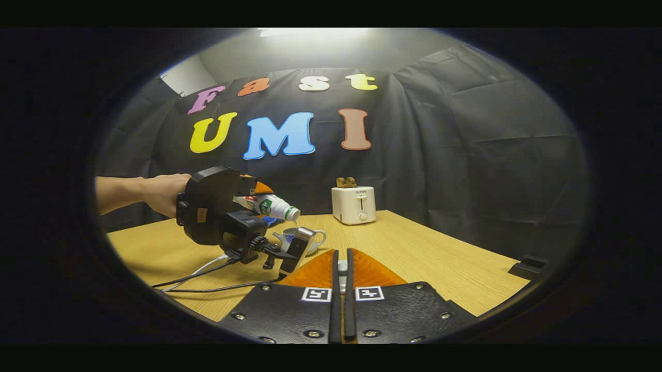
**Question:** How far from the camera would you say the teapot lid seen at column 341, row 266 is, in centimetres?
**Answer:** roughly 10.7 cm

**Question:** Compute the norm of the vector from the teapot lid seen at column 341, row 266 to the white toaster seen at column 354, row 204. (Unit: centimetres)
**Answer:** roughly 46.7 cm

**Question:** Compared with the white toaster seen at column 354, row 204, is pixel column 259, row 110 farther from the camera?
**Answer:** yes

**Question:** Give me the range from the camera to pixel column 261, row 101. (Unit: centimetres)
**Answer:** roughly 81.7 cm

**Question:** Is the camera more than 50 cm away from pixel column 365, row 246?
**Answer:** no

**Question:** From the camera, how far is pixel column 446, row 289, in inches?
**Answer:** roughly 5.6 in

